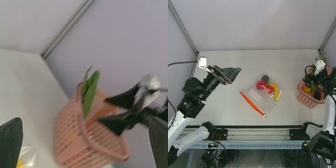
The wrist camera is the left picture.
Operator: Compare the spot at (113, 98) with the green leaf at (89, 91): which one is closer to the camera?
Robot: the spot at (113, 98)
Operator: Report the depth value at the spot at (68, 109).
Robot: approx. 0.724 m
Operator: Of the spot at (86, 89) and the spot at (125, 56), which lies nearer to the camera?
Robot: the spot at (86, 89)
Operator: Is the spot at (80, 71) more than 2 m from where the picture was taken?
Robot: nope
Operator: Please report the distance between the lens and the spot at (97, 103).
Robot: approx. 0.835 m
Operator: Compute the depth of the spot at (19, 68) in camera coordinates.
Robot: approx. 0.859 m
